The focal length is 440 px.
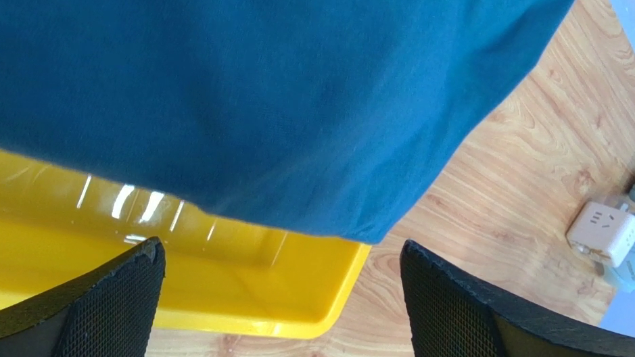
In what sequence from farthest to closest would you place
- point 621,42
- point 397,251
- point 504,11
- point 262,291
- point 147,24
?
point 621,42 → point 397,251 → point 262,291 → point 504,11 → point 147,24

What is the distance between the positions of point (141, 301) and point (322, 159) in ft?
0.237

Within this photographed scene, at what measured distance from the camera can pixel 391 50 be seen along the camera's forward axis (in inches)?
5.46

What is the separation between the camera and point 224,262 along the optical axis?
279 millimetres

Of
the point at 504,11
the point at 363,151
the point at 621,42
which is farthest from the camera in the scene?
the point at 621,42

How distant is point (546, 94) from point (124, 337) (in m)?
0.468

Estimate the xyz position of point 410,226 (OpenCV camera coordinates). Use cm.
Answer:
(8.0, 4.2, 39.0)

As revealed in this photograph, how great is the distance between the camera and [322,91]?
5.26 inches

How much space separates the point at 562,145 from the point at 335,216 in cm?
43.4

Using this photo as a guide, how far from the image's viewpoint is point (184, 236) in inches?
10.14

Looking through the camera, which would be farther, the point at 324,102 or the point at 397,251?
the point at 397,251

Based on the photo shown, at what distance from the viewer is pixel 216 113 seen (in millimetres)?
118

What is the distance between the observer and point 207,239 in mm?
268

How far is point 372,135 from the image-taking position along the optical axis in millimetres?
163

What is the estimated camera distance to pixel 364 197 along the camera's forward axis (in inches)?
7.46

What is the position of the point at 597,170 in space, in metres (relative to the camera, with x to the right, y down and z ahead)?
(0.363, -0.010, 0.598)

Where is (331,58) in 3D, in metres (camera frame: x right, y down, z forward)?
(0.004, -0.035, 0.130)

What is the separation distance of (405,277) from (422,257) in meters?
0.018

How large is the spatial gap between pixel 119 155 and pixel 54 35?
0.031 metres

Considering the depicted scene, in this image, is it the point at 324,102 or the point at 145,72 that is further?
the point at 324,102

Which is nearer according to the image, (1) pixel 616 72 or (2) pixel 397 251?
(2) pixel 397 251

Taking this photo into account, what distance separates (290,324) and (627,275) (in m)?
0.618

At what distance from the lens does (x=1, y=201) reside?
0.633 feet
